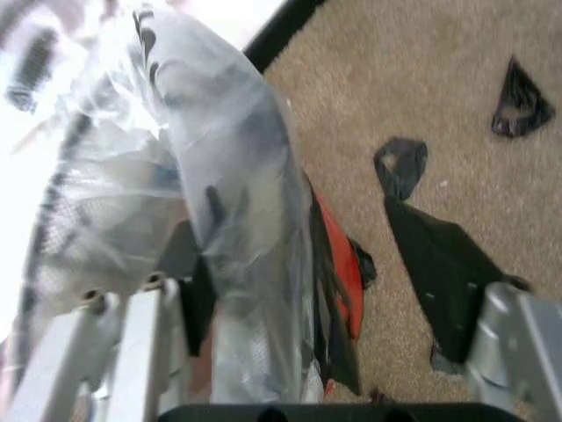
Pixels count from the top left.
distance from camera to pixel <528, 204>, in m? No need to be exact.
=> 0.29 m.
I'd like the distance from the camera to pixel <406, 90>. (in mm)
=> 380 mm.
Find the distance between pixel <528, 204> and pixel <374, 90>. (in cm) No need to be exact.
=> 21 cm.
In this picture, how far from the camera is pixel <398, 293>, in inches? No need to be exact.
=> 13 in.
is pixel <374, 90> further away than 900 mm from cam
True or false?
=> False.
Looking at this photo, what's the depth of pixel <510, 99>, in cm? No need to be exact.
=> 32 cm.
